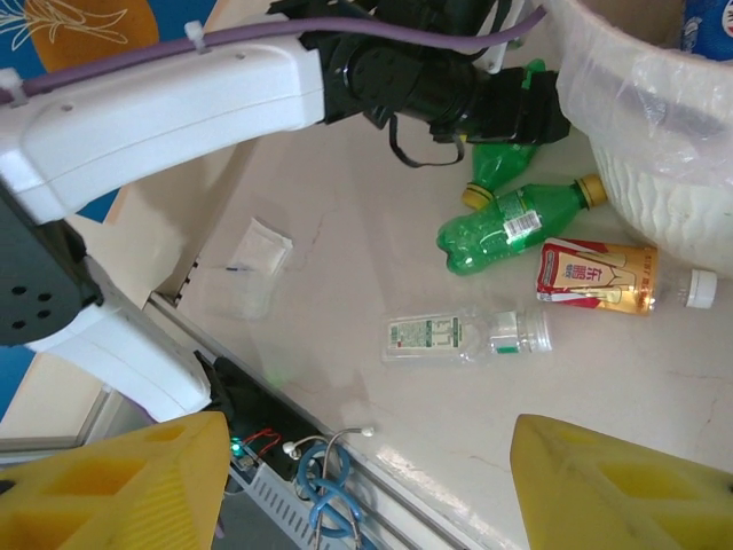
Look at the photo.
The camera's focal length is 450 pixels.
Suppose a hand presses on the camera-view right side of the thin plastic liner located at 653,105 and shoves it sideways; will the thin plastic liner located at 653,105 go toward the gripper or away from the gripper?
Toward the gripper
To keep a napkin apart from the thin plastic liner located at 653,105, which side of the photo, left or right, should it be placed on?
Left
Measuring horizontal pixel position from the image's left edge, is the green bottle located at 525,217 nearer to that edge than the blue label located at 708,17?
Yes
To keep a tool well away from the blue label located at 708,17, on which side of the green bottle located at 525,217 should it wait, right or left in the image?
Left
